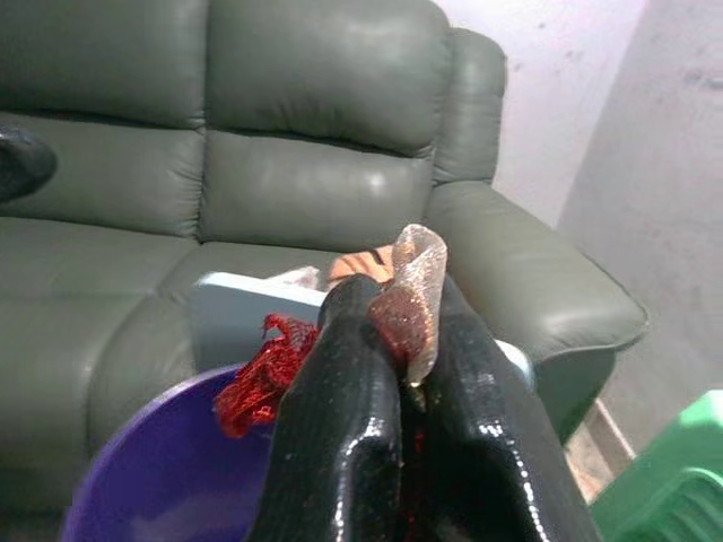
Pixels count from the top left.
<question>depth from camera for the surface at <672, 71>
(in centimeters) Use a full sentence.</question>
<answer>In this image, the depth of the surface at <672, 71> is roughly 104.1 cm.</answer>
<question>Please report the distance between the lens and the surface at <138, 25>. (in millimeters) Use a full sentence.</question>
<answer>The surface at <138, 25> lies at roughly 953 mm from the camera.</answer>
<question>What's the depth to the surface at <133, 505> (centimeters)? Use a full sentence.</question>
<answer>Measured from the camera, the surface at <133, 505> is 40.2 cm away.</answer>
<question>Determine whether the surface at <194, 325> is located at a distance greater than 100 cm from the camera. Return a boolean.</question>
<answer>false</answer>
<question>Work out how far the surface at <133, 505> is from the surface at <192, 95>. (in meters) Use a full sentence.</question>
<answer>A straight line from the surface at <133, 505> to the surface at <192, 95> would be 0.859 m long.</answer>
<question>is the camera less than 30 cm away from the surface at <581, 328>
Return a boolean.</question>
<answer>false</answer>
